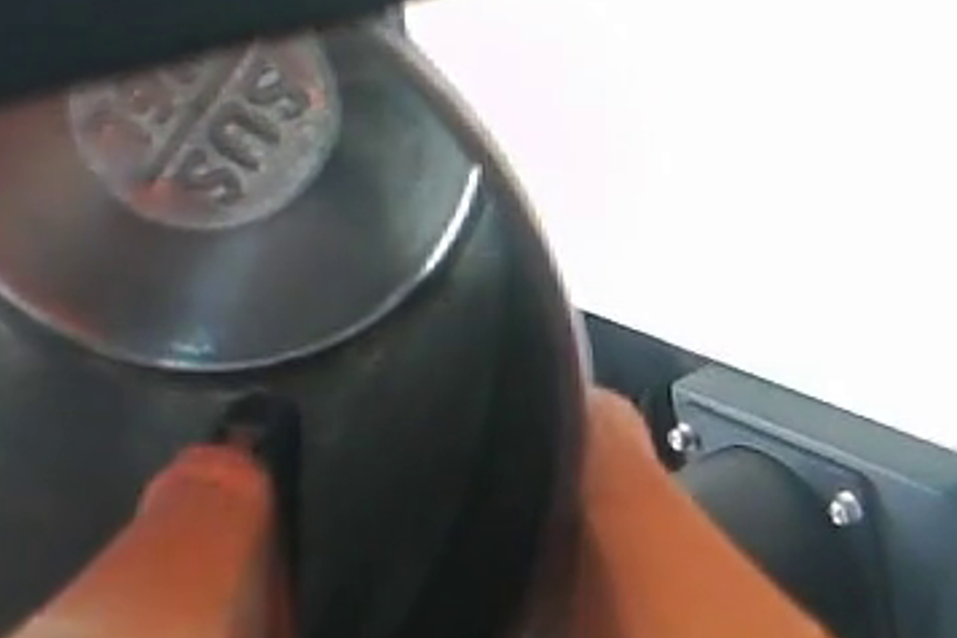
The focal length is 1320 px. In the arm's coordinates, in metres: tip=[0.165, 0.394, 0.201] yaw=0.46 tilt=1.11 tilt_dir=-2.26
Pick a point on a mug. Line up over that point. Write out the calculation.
Mug: pixel (205, 237)
Where the gripper would land: right of the image
Error right in the image ~ -0.047 m
Error up in the image ~ -0.008 m
Image right, in the arm's axes = (cos(yaw), sin(yaw)) = (cos(0.46), sin(0.46)) = (0.896, 0.444)
Image up, in the arm's axes = (-sin(yaw), cos(yaw)) = (-0.444, 0.896)
Move = error right * image right + error up * image up = -0.047 * (0.896, 0.444) + (-0.008) * (-0.444, 0.896) = (-0.039, -0.028) m
Goal = tip + move = (0.165, 0.394) + (-0.039, -0.028) = (0.126, 0.366) m
Distance to move = sqrt((-0.039)**2 + (-0.028)**2) = 0.048 m
Lined up to begin with (within 0.02 m)? 0.048 >= 0.02, so no
